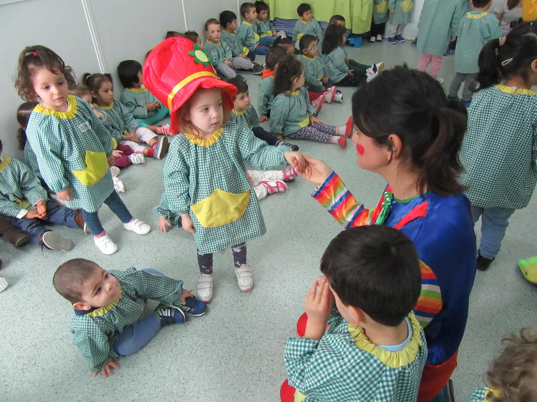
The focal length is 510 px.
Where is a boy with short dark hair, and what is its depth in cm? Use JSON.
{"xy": [119, 308], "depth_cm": 181.7}
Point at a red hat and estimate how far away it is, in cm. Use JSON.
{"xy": [181, 74], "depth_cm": 165.4}
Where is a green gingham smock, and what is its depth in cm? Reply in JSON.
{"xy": [218, 183], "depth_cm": 183.7}
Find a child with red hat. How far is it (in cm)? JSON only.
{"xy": [210, 159], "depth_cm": 179.9}
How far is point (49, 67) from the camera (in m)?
1.951
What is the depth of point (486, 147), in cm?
188.9
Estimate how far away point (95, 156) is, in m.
2.185
